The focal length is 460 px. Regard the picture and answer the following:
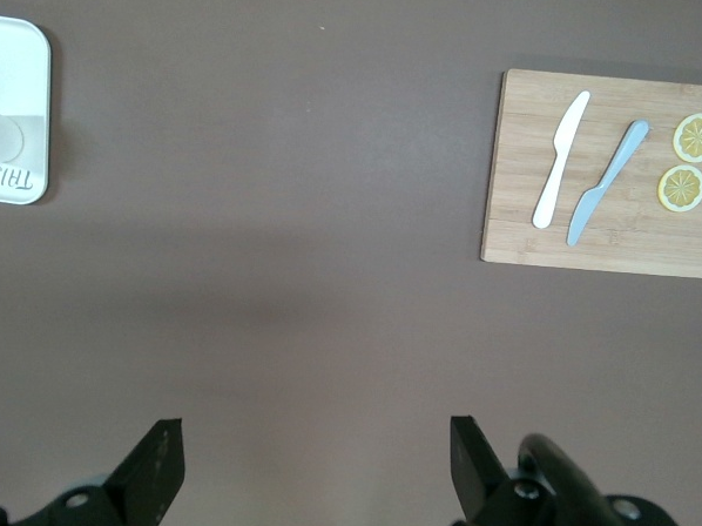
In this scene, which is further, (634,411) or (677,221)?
(634,411)

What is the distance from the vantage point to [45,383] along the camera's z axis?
2.022 feet

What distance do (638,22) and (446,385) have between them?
0.52 metres

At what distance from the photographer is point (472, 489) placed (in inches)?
4.83

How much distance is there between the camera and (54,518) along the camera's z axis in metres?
0.10

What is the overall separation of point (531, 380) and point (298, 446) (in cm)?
33.8

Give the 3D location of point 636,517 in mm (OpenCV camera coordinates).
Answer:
(58, 52, 93)

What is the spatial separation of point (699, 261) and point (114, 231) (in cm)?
76.5

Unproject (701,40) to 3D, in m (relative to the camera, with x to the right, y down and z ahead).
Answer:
(0.432, -0.275, 0.558)

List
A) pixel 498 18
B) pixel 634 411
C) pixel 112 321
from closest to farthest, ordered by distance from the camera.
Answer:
pixel 498 18
pixel 112 321
pixel 634 411

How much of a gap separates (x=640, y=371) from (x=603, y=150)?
1.022 feet

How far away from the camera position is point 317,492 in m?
0.65

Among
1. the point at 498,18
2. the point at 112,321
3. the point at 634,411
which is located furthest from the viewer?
the point at 634,411

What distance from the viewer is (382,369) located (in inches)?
24.56

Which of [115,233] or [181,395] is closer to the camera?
[115,233]

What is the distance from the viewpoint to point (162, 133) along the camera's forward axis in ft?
1.85

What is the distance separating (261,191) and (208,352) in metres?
0.23

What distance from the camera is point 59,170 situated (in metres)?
0.57

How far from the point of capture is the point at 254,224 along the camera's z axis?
0.59 meters

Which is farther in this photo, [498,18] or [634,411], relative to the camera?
[634,411]

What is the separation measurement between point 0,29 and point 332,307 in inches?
20.71

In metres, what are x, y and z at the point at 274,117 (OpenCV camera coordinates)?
(-0.096, -0.182, 0.565)

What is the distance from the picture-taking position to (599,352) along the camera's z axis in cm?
62.6
